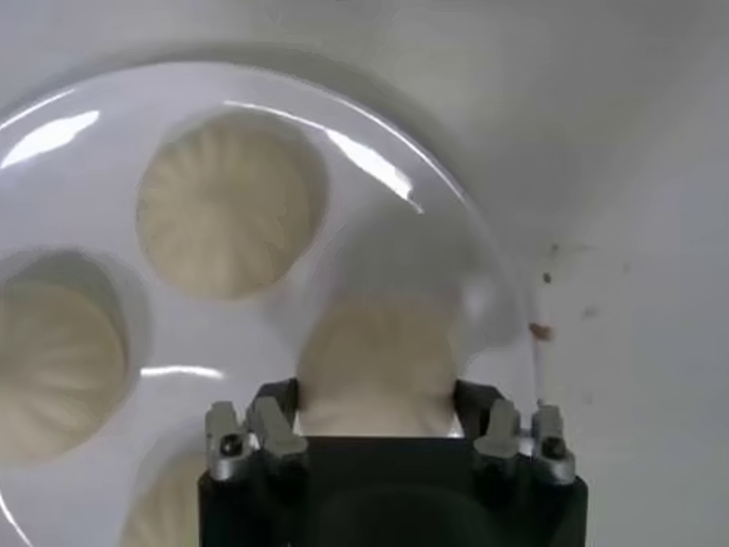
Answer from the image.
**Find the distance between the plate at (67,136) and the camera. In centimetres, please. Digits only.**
22.5

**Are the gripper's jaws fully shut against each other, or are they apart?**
Apart, with a bun between them

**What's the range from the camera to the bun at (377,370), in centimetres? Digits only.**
22.5

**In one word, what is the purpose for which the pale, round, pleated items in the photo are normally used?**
Eating

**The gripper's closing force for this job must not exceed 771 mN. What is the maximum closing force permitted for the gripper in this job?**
771 mN

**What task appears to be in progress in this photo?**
Picking up or placing a bun

